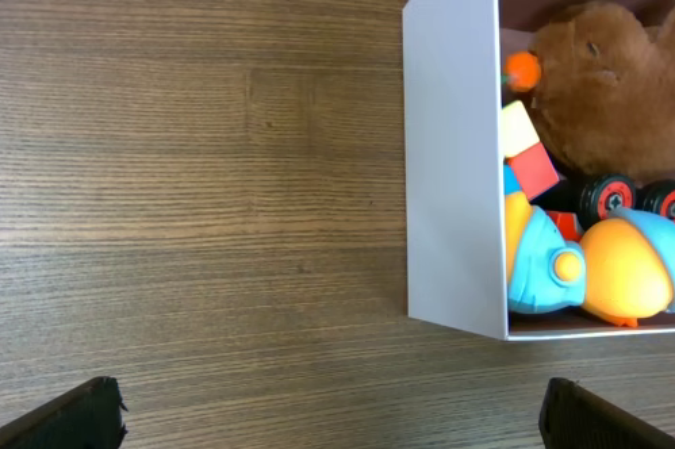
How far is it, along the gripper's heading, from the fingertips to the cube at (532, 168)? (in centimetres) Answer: The approach-axis offset between the TCP and the cube at (532, 168) is 15.3 cm.
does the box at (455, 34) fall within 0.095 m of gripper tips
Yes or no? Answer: no
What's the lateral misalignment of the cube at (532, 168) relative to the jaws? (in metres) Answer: For the fingers to line up with the cube at (532, 168), the hand should shift 0.104 m right.
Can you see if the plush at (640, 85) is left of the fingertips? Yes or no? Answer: no
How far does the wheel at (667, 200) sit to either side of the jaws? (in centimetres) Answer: Seen from the wrist camera, the wheel at (667, 200) is offset from the fingertips by 17.9 cm right.
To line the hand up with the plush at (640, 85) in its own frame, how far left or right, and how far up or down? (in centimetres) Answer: The in-plane displacement from the gripper axis to the plush at (640, 85) amounts to 16.0 cm right and 4.7 cm up.
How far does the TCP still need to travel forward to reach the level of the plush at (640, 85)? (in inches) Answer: Moving straight along its axis, the tool tip reaches the level of the plush at (640, 85) after 6.7 in.
